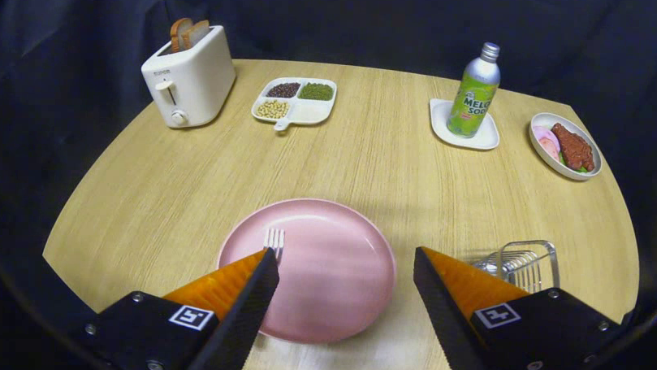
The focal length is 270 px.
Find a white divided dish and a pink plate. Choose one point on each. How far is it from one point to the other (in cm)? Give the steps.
White divided dish: at (309, 111), depth ≈ 48.7 cm
Pink plate: at (338, 268), depth ≈ 28.2 cm
Gap across the image ≈ 24.7 cm
Depth gap = 48.7 - 28.2 = 20.5 cm
Distance = sqrt(gap across the image^2 + depth gap^2) = sqrt(24.7^2 + 20.5^2) = 32.1 cm
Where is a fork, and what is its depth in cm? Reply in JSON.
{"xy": [277, 236], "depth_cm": 30.8}
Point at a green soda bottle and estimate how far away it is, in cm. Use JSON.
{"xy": [479, 85], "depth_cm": 36.9}
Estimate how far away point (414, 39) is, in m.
0.64
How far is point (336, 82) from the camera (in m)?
0.60
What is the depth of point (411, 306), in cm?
24.8
